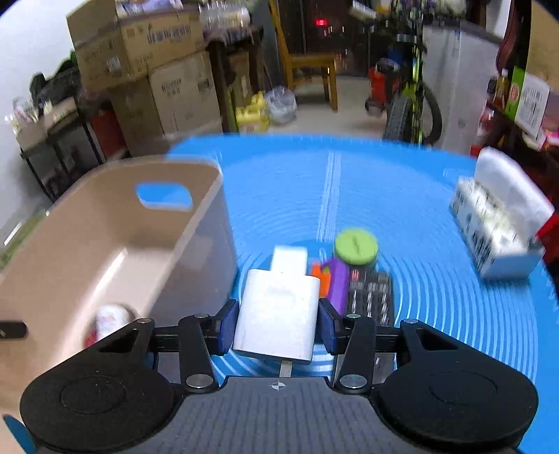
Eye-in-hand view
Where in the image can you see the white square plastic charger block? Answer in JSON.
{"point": [280, 314]}
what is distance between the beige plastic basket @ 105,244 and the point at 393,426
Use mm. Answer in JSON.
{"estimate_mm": 357}
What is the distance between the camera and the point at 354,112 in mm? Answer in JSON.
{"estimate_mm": 1767}
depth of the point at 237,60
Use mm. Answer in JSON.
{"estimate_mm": 1214}
